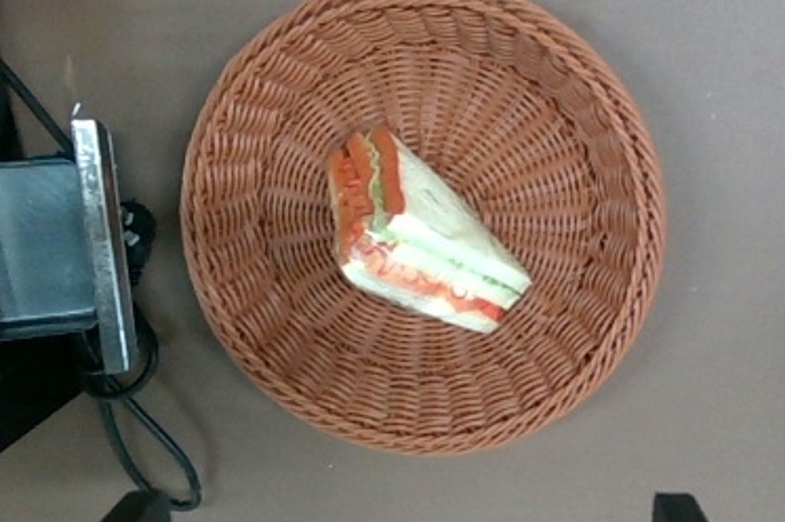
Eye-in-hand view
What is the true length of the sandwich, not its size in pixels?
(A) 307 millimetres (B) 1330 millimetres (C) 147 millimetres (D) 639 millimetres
(C)

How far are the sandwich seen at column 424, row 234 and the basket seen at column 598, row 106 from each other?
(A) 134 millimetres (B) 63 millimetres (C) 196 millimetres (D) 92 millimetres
(A)

